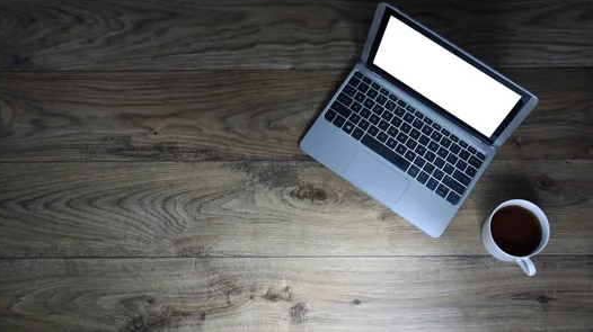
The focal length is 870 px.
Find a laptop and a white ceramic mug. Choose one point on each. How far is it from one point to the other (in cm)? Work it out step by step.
Laptop: pixel (415, 122), depth ≈ 132.4 cm
White ceramic mug: pixel (510, 257), depth ≈ 125.6 cm
Difference across the image ≈ 23.4 cm
Depth difference = 132.4 − 125.6 = 6.8 cm
Distance = √(difference across the image² + depth difference²) = √(23.4² + 6.8²) = 24.4 cm
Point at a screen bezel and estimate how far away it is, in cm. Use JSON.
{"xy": [457, 53], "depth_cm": 120.3}
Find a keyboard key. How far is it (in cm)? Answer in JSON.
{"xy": [384, 152], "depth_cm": 132.9}
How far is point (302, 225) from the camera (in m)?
1.330
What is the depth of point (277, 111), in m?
1.378
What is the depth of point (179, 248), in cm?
132.6
